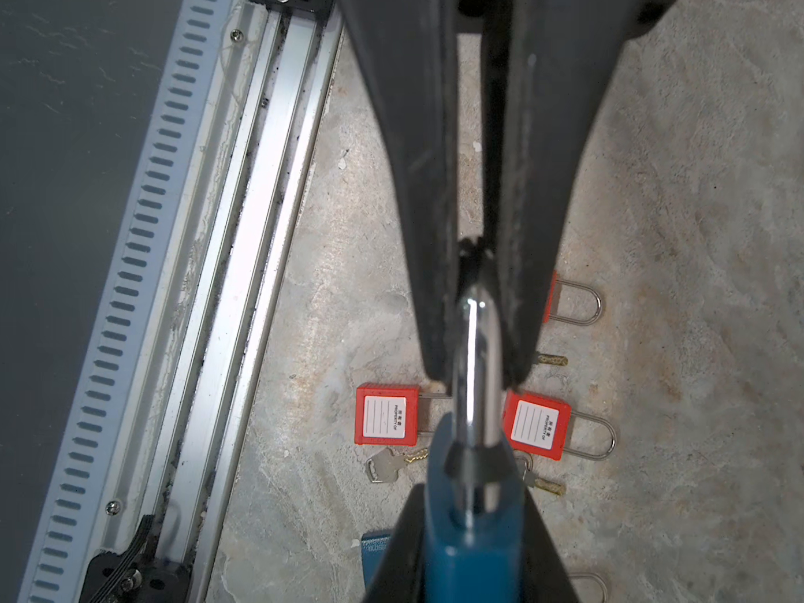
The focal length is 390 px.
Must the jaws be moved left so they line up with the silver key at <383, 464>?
Yes.

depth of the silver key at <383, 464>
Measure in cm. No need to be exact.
30 cm.

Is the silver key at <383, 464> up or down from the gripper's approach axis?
Down.

